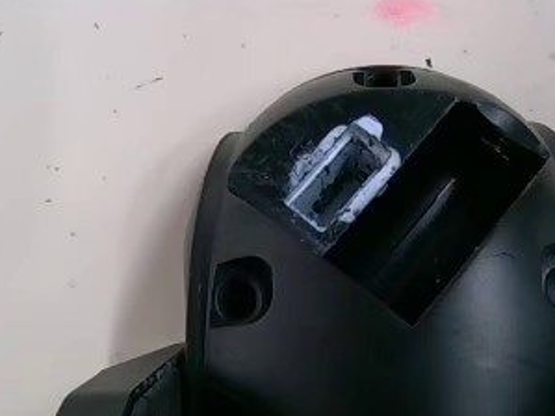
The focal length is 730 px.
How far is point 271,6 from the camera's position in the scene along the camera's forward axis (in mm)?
131

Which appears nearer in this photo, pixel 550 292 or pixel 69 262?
pixel 550 292

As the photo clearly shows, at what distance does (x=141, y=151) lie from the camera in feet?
0.411

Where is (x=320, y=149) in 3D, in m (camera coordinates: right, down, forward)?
(0.005, -0.007, 0.092)

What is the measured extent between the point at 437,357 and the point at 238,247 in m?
0.027

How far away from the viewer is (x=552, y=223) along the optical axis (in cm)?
8.7

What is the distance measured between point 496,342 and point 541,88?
0.191 ft

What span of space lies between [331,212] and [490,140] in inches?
0.96

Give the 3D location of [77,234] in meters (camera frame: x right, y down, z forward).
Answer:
(-0.032, 0.005, 0.122)

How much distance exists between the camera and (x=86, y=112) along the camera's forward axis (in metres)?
0.128

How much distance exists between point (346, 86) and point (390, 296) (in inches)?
1.15

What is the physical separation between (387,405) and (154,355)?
3.0 cm

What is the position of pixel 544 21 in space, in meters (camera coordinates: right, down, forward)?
(0.046, -0.032, 0.126)

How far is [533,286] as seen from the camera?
84mm

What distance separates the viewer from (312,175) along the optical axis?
0.091 meters

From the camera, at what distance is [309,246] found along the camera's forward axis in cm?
8.7

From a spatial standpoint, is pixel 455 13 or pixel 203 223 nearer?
pixel 203 223

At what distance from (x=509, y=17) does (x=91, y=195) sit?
0.077 m

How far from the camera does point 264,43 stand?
0.129 meters

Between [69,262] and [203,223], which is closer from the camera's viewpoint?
[203,223]

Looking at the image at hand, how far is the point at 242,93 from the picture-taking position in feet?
0.416
